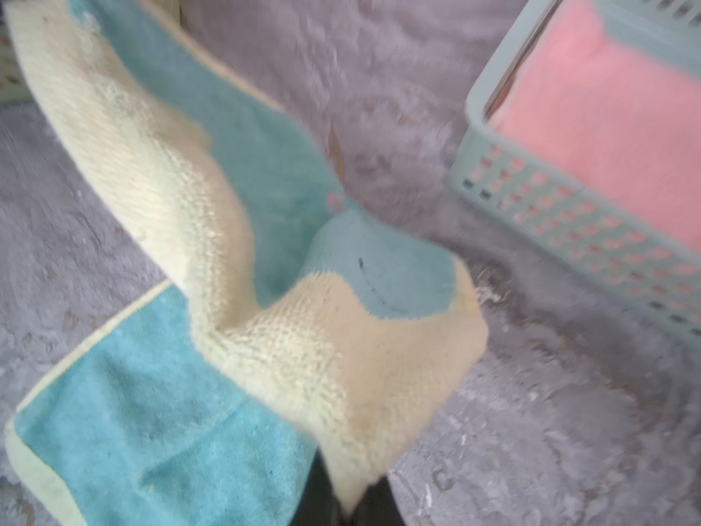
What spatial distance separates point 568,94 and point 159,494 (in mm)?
417

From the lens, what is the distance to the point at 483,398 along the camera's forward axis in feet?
0.707

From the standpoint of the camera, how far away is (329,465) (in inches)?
2.75

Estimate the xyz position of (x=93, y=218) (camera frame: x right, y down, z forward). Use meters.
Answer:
(-0.217, -0.035, 0.244)

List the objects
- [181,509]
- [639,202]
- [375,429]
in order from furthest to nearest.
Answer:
[639,202] → [181,509] → [375,429]

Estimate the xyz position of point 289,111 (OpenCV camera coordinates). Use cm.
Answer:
(-5.5, -12.8, 26.3)

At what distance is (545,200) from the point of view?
0.185 meters

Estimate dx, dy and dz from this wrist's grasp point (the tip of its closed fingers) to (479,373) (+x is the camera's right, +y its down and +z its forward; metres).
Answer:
(0.097, 0.027, 0.124)

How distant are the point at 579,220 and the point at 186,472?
30.2 centimetres

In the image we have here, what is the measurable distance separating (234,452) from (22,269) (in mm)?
224

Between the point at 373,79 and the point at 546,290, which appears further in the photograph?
the point at 373,79

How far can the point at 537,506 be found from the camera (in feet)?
0.664

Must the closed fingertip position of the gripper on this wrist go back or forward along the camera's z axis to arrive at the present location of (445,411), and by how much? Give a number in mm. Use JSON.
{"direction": "forward", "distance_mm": 119}

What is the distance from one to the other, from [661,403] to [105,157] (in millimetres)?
349

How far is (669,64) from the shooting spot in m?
0.269

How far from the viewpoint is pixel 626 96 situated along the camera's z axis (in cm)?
24.1

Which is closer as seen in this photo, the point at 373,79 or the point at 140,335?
the point at 140,335

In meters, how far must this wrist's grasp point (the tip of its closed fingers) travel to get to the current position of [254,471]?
0.155

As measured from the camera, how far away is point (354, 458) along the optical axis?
0.071 m

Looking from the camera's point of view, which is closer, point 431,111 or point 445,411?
point 445,411

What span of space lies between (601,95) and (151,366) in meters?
0.408

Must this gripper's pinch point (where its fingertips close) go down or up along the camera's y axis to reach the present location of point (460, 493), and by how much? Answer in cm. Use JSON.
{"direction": "down", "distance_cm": 9.8}

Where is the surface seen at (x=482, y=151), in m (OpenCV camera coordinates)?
(0.082, -0.066, 0.184)

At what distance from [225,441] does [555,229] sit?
268 millimetres

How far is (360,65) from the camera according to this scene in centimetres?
27.2

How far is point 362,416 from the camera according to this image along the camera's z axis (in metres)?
0.069

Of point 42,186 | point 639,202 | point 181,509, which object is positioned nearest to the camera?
point 181,509
